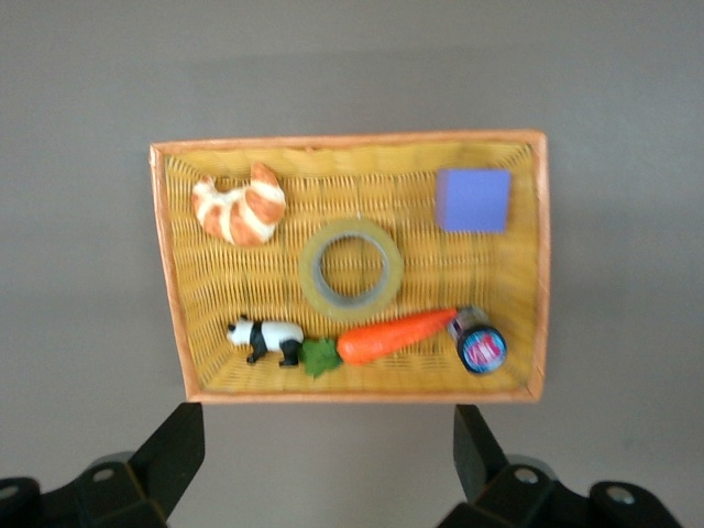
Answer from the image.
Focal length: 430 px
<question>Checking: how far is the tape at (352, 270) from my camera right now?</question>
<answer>The camera is 50.1 cm from the tape at (352, 270).</answer>
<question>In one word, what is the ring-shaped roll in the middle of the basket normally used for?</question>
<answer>Sticking</answer>
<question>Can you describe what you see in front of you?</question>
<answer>A rectangular yellow woven basket with an orange-brown rim sits on a plain grey surface, with my two black gripper fingers at the bottom of the view. It holds several items, including a striped croissant, a blue-purple block, a roll of tape, a panda figure, a carrot with a green top and a small jar with a dark lid.</answer>
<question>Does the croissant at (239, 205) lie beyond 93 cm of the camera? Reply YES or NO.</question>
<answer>NO</answer>
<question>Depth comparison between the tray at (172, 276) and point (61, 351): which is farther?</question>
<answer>That's point (61, 351).</answer>
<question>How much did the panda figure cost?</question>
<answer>I can't tell its price from what I see.</answer>
